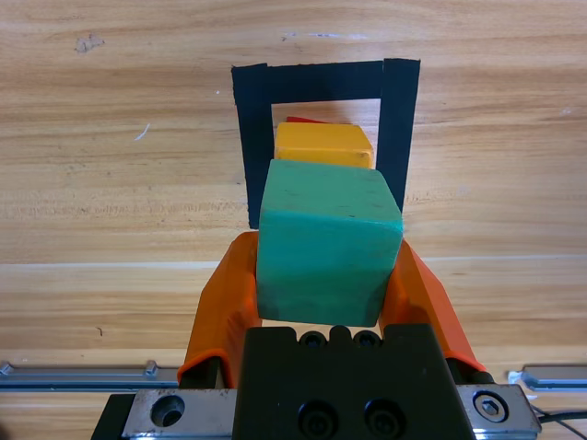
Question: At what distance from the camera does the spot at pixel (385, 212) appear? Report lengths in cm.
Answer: 10.7

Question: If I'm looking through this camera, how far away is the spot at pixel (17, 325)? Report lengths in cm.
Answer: 30.1

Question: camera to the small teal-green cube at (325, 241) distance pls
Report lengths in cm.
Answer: 10.6

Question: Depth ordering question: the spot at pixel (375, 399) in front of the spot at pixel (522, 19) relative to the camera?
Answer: yep

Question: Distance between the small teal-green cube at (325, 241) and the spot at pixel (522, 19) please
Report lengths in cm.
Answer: 17.2

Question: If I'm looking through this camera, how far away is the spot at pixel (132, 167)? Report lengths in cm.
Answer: 23.0

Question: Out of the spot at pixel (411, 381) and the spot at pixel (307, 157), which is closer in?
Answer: spot at pixel (411, 381)

